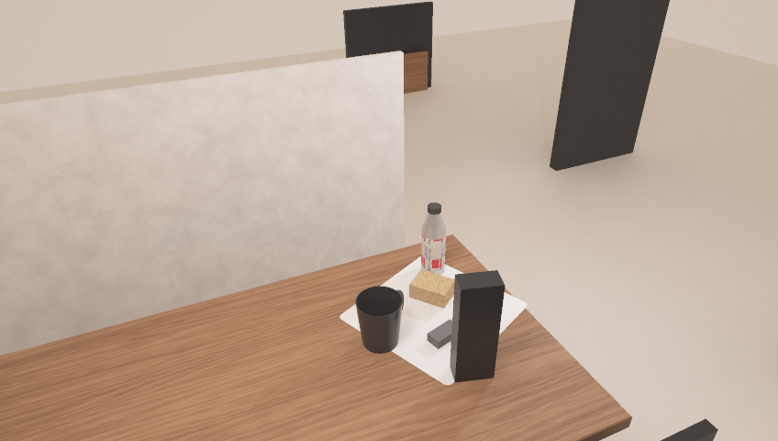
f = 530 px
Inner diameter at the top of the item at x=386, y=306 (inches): 3.3in
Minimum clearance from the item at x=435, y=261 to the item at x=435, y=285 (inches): 1.0in
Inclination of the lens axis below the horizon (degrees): 32 degrees
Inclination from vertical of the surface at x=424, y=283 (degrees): 89 degrees
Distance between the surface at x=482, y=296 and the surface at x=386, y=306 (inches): 10.0in
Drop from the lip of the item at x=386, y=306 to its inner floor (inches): 3.8in
